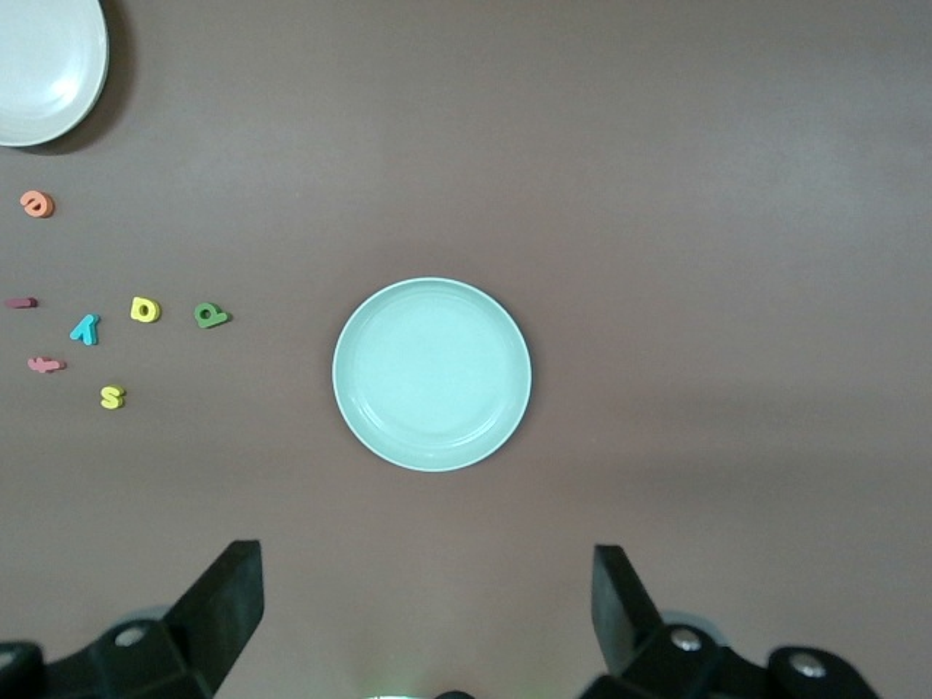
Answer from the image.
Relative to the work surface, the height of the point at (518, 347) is 2 centimetres.
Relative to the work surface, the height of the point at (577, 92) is 0 centimetres.
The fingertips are 42 centimetres off the work surface.
